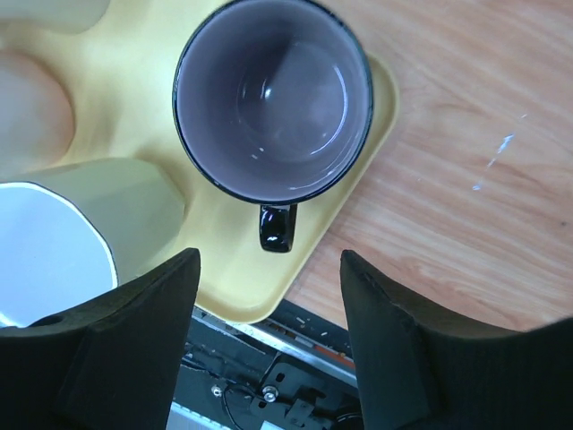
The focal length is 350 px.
Which is nearest the camera out of the point at 214,181 and the point at 505,175?
(a) the point at 505,175
(b) the point at 214,181
Answer: (b)
depth of the point at 282,184
(a) 7.2 centimetres
(b) 11.2 centimetres
(c) 17.4 centimetres
Answer: (c)
ok so the point at 169,187 and the point at 414,338, which one is further away from the camera in this shot
(a) the point at 414,338
(b) the point at 169,187
Answer: (b)
Give an estimate of the distance between the point at 214,181 and the point at 282,184.
(a) 12.5 centimetres
(b) 8.1 centimetres
(c) 5.2 centimetres
(d) 3.4 centimetres
Answer: (d)
Please tell me the depth of the point at 43,105 as seen from the camera.
(a) 39.1 centimetres
(b) 21.9 centimetres
Answer: (b)
Could you check if the point at 135,229 is closer to the camera than 40 centimetres?
(a) No
(b) Yes
Answer: (b)
